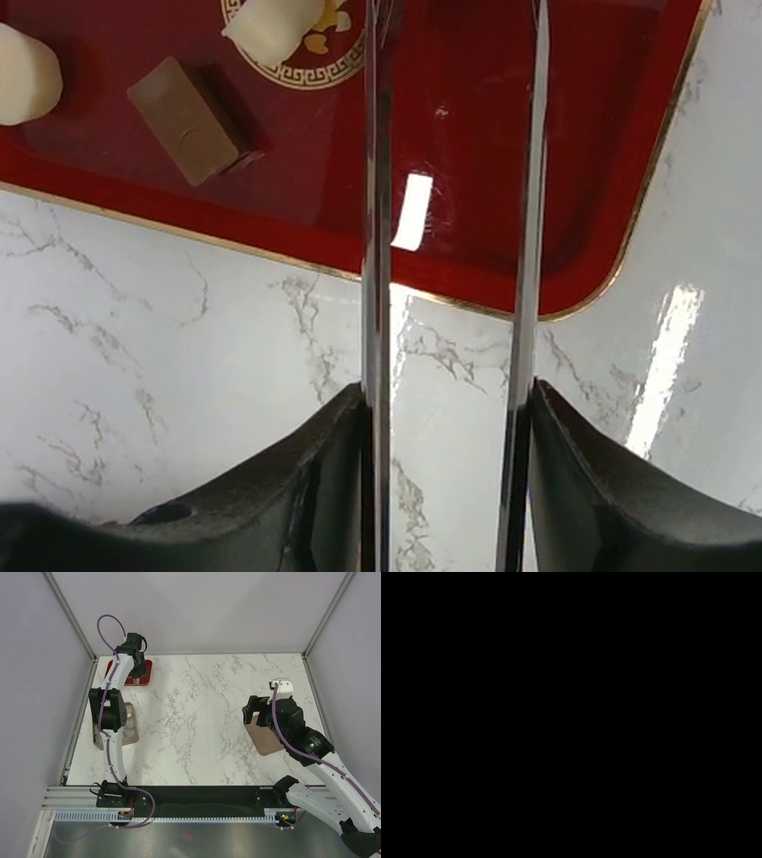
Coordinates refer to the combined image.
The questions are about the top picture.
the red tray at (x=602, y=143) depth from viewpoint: 20.4 cm
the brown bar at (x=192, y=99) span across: 2.3 cm
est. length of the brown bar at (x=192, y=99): 3.7 cm
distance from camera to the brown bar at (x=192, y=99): 19.6 cm
